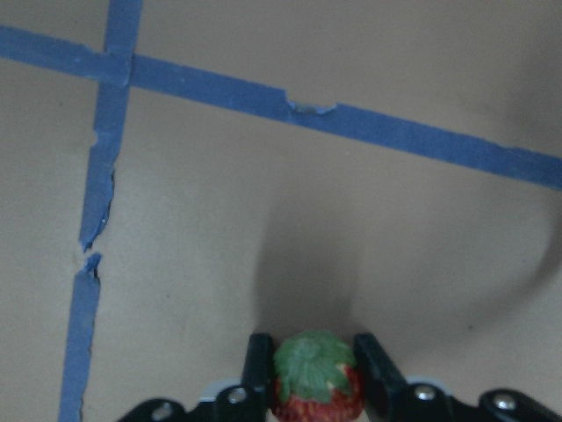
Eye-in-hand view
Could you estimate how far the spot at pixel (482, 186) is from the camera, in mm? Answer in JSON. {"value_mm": 135}
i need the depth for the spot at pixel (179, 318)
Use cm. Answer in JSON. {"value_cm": 15.0}
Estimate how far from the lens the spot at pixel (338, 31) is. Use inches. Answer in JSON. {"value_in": 4.9}
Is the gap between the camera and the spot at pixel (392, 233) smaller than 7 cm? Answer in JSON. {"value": false}
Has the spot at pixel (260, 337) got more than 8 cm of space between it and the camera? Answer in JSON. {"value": true}
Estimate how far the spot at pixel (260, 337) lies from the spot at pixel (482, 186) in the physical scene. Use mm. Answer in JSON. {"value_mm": 94}
